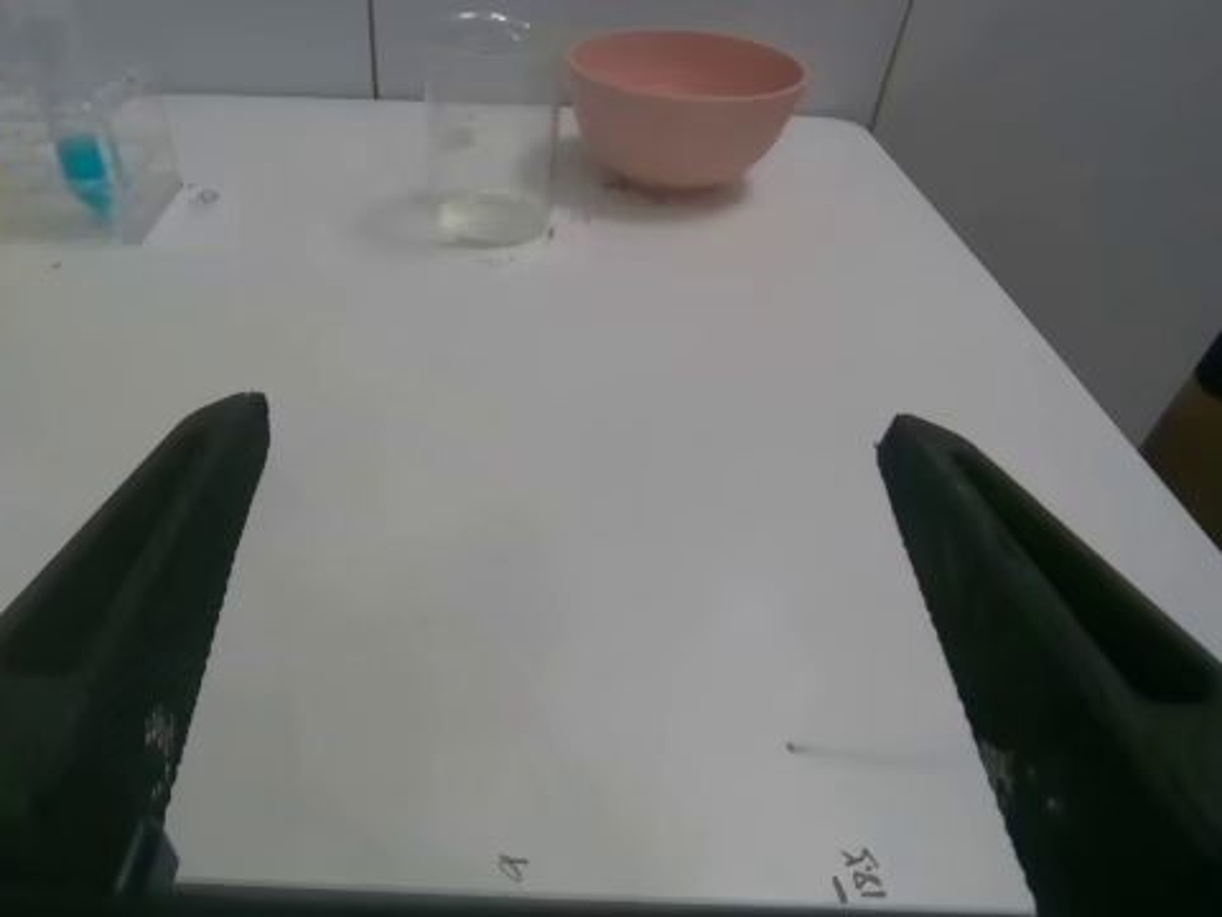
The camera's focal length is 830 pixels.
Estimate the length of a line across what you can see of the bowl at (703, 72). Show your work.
True span ≈ 12.7 cm
Edges: (576, 110), (793, 110)
Span in pixels = 793 − 576 = 217 px
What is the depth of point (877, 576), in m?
0.294
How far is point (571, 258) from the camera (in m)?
0.465
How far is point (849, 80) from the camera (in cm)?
64.3
